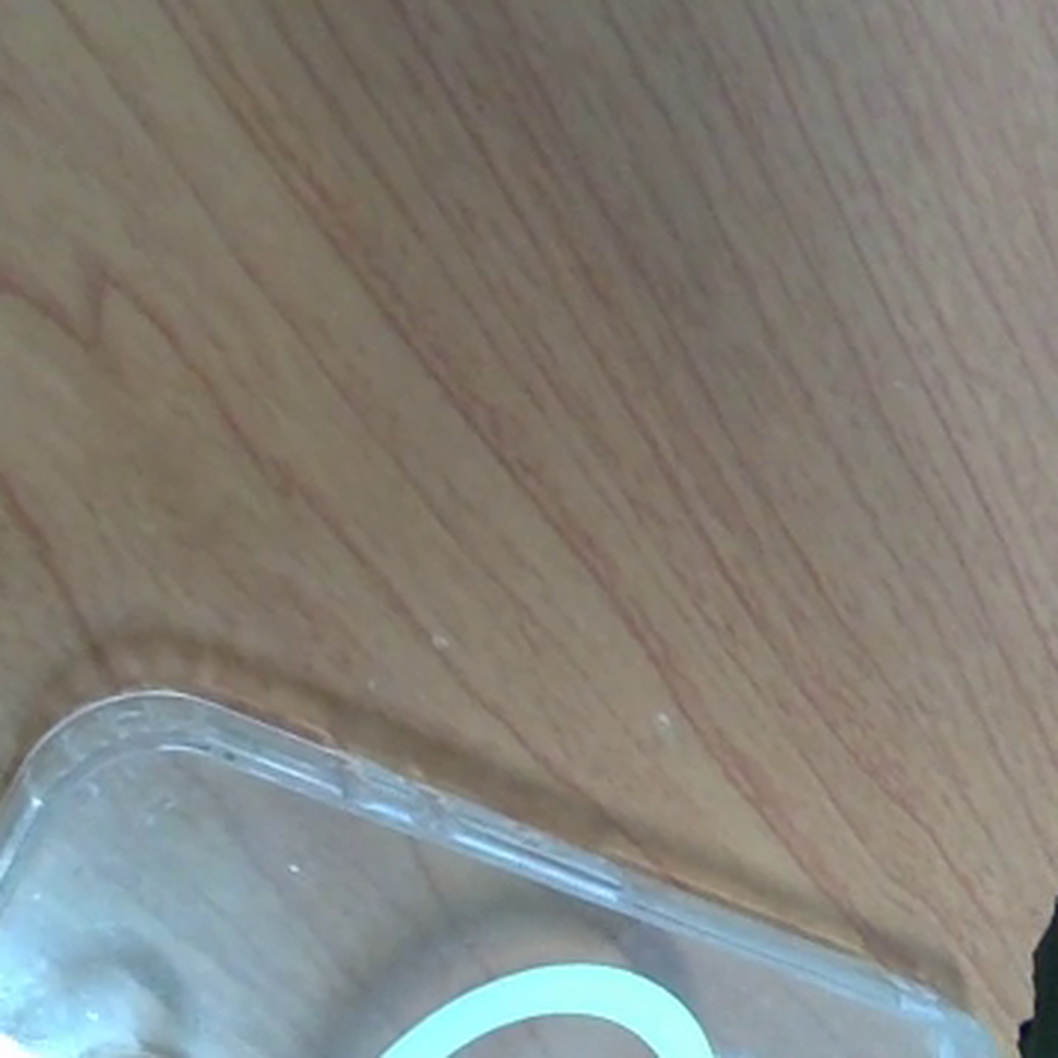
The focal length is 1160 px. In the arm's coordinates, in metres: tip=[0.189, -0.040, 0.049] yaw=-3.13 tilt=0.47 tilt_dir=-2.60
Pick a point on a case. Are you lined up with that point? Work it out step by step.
Case: at (280, 994)
Going straight down, the gripper lands at: (333, 779)
Gap right in the image ≈ -0.006 m
Gap up in the image ≈ -0.026 m
Image right, in the arm's axes = (cos(yaw), sin(yaw)) = (cos(-3.13), sin(-3.13)) = (-1.000, -0.012)
Image up, in the arm's axes = (-sin(yaw), cos(yaw)) = (0.012, -1.000)
Move = gap right × image right + gap up × image up = -0.006 × (-1.000, -0.012) + (-0.026) × (0.012, -1.000) = (0.006, 0.026) m
Target = tip + move = (0.189, -0.040) + (0.006, 0.026) = (0.195, -0.014) m
Length of the move = √(0.006² + 0.026²) = 0.027 m
Lined up (within 0.02 m)? 0.027 ≥ 0.02, so no
